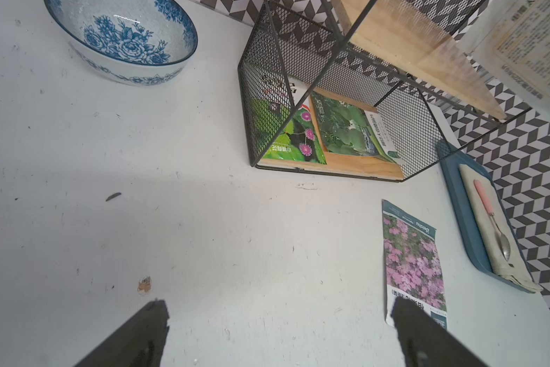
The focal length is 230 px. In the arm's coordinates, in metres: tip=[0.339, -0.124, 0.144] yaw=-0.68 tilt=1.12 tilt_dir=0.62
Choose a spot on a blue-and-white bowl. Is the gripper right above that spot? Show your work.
Blue-and-white bowl: pixel (129, 29)
Where the gripper would land: (188, 315)
Gap right in the image ~ -0.112 m
Gap up in the image ~ 0.249 m
Image right, in the arm's axes = (cos(yaw), sin(yaw)) = (cos(-0.68), sin(-0.68)) = (0.778, -0.629)
Image up, in the arm's axes = (-sin(yaw), cos(yaw)) = (0.629, 0.778)
Move = gap right * image right + gap up * image up = -0.112 * (0.778, -0.629) + 0.249 * (0.629, 0.778) = (0.069, 0.264) m
Goal = tip + move = (0.339, -0.124) + (0.069, 0.264) = (0.408, 0.140) m
Distance to move = sqrt(0.069**2 + 0.264**2) = 0.273 m
Lined up (within 0.02 m)? 0.273 >= 0.02, so no
